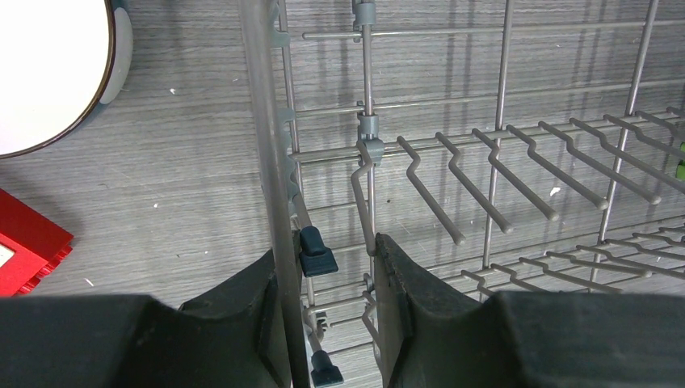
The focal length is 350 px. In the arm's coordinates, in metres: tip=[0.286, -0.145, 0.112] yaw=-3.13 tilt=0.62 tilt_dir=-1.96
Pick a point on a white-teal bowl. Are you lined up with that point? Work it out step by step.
White-teal bowl: at (49, 73)
Spot straight below the gripper: (301, 183)
Error right in the image ≈ -0.106 m
Error up in the image ≈ 0.066 m
Image right, in the arm's axes = (cos(yaw), sin(yaw)) = (cos(-3.13), sin(-3.13)) = (-1.000, -0.012)
Image up, in the arm's axes = (-sin(yaw), cos(yaw)) = (0.012, -1.000)
Move = error right * image right + error up * image up = -0.106 * (-1.000, -0.012) + 0.066 * (0.012, -1.000) = (0.107, -0.065) m
Goal = tip + move = (0.286, -0.145) + (0.107, -0.065) = (0.393, -0.210) m
Length of the move = sqrt(0.107^2 + (-0.065)^2) = 0.125 m
Lined up (within 0.02 m)? 0.125 >= 0.02, so no
